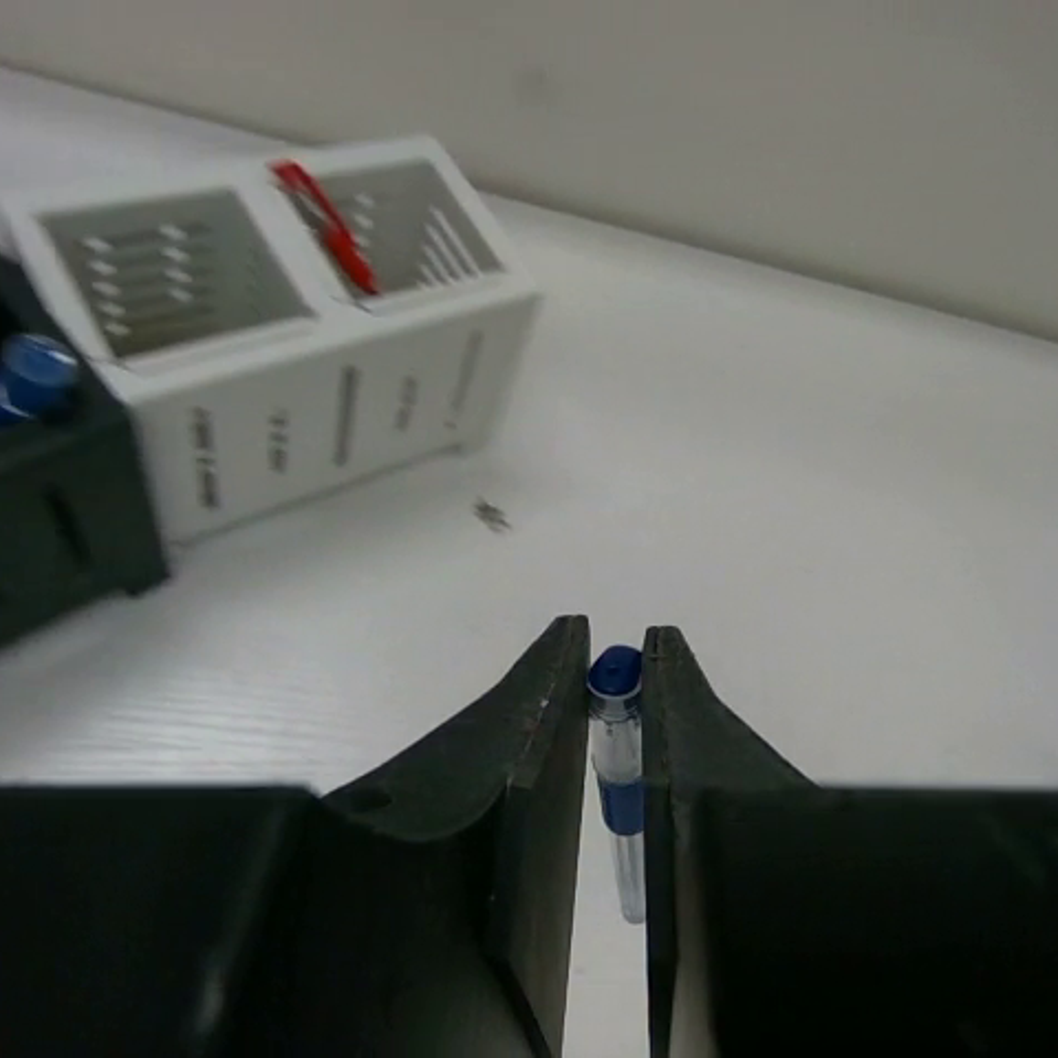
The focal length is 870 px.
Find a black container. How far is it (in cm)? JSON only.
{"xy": [54, 530], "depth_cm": 31.1}
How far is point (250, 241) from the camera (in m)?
0.368
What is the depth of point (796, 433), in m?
0.595
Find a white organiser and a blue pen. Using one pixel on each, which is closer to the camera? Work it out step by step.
White organiser: at (274, 384), depth: about 33.9 cm
Blue pen: at (613, 682), depth: about 14.4 cm
Depths: 14.4 < 33.9
Closer to the camera: blue pen
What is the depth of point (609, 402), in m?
0.549
